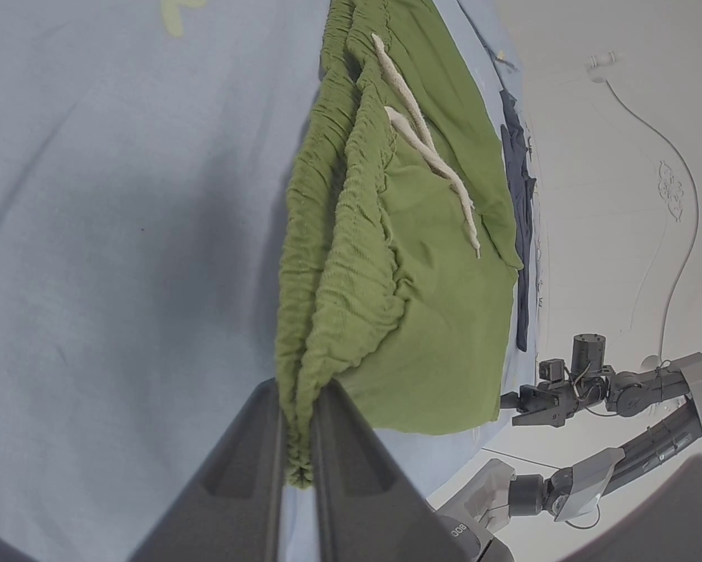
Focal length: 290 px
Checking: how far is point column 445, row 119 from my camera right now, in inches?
8.5 inches
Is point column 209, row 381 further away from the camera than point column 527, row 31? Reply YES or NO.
NO
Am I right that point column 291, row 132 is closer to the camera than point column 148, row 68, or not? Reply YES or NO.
NO
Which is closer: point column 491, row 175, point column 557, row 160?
point column 491, row 175
